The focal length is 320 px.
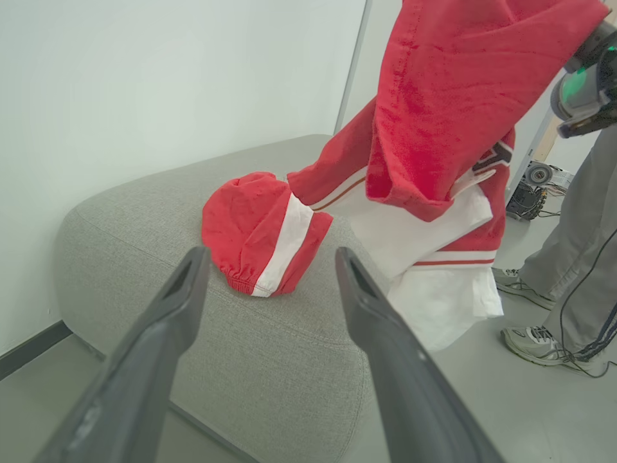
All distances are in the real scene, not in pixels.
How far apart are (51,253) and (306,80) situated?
109.9 centimetres

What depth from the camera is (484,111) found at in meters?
0.213

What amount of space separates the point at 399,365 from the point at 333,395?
0.311 meters

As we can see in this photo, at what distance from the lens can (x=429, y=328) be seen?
1.042ft

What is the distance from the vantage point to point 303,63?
118.8 centimetres

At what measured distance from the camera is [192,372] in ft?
1.316

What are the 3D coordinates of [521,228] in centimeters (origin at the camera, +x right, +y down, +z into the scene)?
(118.6, -1.4, 187.1)

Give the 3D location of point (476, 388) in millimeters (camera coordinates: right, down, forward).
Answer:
(401, 375, 770)

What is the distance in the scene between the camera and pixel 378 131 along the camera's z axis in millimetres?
216

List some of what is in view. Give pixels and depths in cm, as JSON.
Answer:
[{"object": "person", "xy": [615, 258], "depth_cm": 82.3}]

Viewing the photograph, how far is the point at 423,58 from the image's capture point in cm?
21.4

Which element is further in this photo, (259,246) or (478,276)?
(259,246)

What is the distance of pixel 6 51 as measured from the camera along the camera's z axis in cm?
35.9

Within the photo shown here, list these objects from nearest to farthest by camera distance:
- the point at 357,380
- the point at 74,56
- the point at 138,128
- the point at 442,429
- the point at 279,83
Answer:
the point at 442,429
the point at 357,380
the point at 74,56
the point at 138,128
the point at 279,83

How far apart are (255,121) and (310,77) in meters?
0.430

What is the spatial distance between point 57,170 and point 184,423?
0.492 meters

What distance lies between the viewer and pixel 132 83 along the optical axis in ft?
1.818

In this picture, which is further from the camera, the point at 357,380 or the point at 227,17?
the point at 227,17
